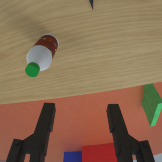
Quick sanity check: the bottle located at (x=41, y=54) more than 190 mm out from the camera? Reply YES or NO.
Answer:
YES
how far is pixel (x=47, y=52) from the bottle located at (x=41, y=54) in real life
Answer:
19 mm
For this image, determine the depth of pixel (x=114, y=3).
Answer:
317 mm
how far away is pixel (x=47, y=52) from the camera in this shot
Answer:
291 mm
